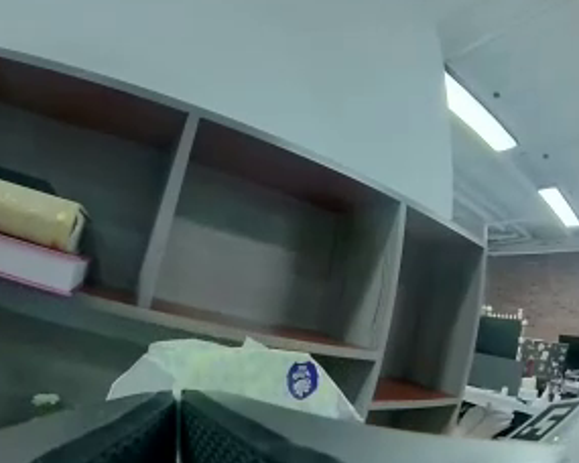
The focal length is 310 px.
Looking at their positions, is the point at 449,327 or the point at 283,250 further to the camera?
the point at 449,327

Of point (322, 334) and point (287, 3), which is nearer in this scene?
point (322, 334)

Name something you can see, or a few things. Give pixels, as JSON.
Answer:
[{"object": "pack", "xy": [248, 372]}]

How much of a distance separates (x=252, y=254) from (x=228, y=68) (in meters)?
0.316

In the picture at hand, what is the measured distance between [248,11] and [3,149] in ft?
1.653

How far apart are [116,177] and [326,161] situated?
0.271 m

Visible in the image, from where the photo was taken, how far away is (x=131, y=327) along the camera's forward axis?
1.138ft

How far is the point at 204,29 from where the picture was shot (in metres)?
0.465

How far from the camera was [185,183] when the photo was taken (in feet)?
1.353

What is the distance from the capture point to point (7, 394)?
250mm

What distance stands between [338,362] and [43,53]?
642mm

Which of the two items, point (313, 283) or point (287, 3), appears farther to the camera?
point (287, 3)

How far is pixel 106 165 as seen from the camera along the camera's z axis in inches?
13.80

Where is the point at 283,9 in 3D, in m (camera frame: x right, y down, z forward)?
(0.015, -0.459, 0.572)

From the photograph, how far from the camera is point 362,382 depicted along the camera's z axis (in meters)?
0.405

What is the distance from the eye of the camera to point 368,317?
437mm

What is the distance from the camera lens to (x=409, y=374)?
0.618m

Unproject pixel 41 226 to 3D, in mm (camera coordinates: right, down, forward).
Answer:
(-182, -4, 178)
